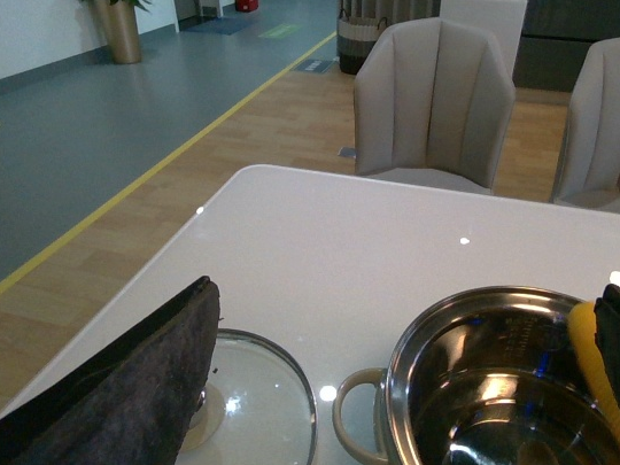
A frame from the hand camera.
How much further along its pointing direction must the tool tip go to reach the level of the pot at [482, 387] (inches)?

Around 7.2 inches to go.

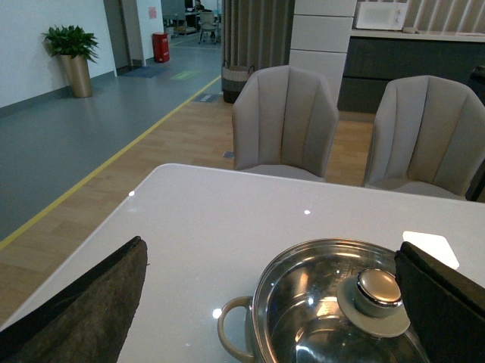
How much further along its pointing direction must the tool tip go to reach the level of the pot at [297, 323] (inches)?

Around 6.6 inches to go.

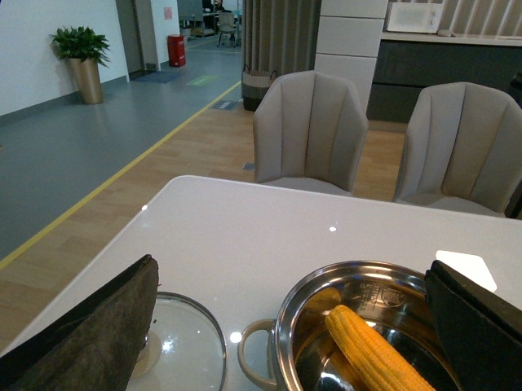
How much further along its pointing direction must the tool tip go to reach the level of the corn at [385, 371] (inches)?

Around 4.7 inches to go.

